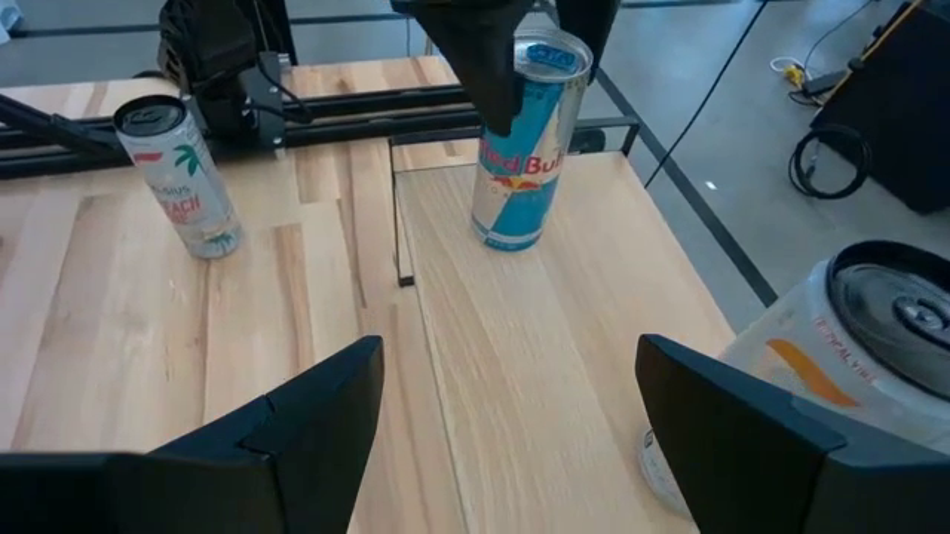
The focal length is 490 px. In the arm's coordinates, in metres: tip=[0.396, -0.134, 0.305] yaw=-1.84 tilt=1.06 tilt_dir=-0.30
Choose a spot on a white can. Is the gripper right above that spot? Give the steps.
White can: pixel (846, 343)
Going straight down, the gripper lands: below the image
Gap right in the image ≈ 0.094 m
Gap up in the image ≈ 0.013 m
Image right, in the arm's axes = (cos(yaw), sin(yaw)) = (cos(-1.84), sin(-1.84)) = (-0.266, -0.964)
Image up, in the arm's axes = (-sin(yaw), cos(yaw)) = (0.964, -0.266)
Move = gap right × image right + gap up × image up = 0.094 × (-0.266, -0.964) + 0.013 × (0.964, -0.266) = (-0.012, -0.094) m
New position = tip + move = (0.396, -0.134) + (-0.012, -0.094) = (0.384, -0.228) m
Length of the move = √((-0.012)² + (-0.094)²) = 0.095 m
Lined up (within 0.02 m)? 0.095 ≥ 0.02, so no
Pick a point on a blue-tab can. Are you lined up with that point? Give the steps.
Blue-tab can: pixel (520, 165)
Going straight down, the gripper lands: below the image
Gap right in the image ≈ 0.022 m
Gap up in the image ≈ 0.166 m
Image right, in the arm's axes = (cos(yaw), sin(yaw)) = (cos(-1.84), sin(-1.84)) = (-0.266, -0.964)
Image up, in the arm's axes = (-sin(yaw), cos(yaw)) = (0.964, -0.266)
Move = gap right × image right + gap up × image up = 0.022 × (-0.266, -0.964) + 0.166 × (0.964, -0.266) = (0.154, -0.065) m
New position = tip + move = (0.396, -0.134) + (0.154, -0.065) = (0.550, -0.199) m
Length of the move = √(0.154² + (-0.065)²) = 0.167 m
Lined up (within 0.02 m)? 0.167 ≥ 0.02, so no
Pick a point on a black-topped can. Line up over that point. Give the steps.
Black-topped can: pixel (156, 128)
Going straight down, the gripper lands: below the image
Gap right in the image ≈ -0.250 m
Gap up in the image ≈ 0.272 m
Image right, in the arm's axes = (cos(yaw), sin(yaw)) = (cos(-1.84), sin(-1.84)) = (-0.266, -0.964)
Image up, in the arm's axes = (-sin(yaw), cos(yaw)) = (0.964, -0.266)
Move = gap right × image right + gap up × image up = -0.250 × (-0.266, -0.964) + 0.272 × (0.964, -0.266) = (0.329, 0.169) m
New position = tip + move = (0.396, -0.134) + (0.329, 0.169) = (0.725, 0.035) m
Length of the move = √(0.329² + 0.169²) = 0.370 m
Lined up before moving (within 0.02 m)? 0.370 ≥ 0.02, so no
